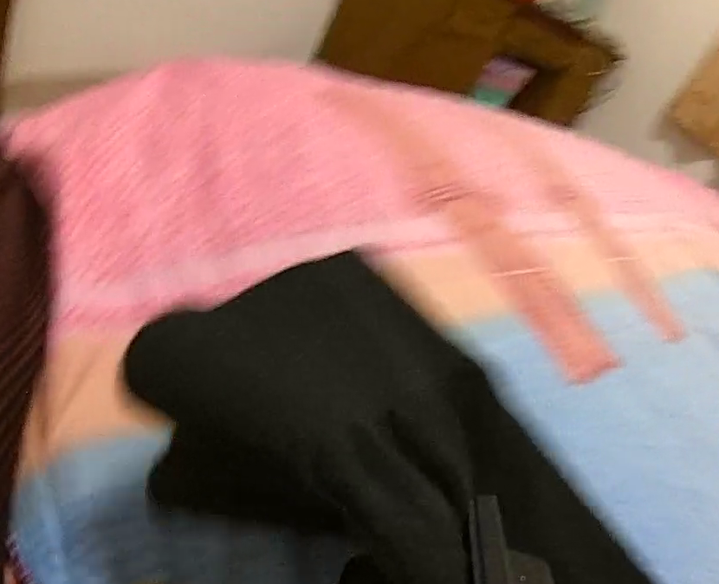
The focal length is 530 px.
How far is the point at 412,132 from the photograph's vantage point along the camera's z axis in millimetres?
380

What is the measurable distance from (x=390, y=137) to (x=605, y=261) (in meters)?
0.177

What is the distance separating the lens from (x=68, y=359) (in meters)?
0.179

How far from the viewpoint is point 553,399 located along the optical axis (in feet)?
0.776

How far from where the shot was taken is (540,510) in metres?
0.159

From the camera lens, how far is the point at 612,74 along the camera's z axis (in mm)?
2268

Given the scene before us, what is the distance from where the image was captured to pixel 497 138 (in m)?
0.434

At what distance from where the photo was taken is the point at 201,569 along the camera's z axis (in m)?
0.140

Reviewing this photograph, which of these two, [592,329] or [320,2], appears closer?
[592,329]

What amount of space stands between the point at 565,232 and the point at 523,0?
1.764 metres

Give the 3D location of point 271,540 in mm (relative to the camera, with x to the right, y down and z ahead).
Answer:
(-28, 72, 144)

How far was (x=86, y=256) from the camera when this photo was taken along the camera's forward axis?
213mm

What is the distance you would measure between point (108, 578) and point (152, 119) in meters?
0.276

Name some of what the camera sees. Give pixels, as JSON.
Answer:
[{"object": "black pants", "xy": [289, 392]}]

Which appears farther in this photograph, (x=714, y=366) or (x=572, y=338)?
(x=714, y=366)

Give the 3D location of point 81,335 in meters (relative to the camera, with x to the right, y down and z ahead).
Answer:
(-0.108, 0.013, 0.187)

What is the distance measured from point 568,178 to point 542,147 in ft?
0.185

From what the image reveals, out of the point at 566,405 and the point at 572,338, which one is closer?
the point at 566,405
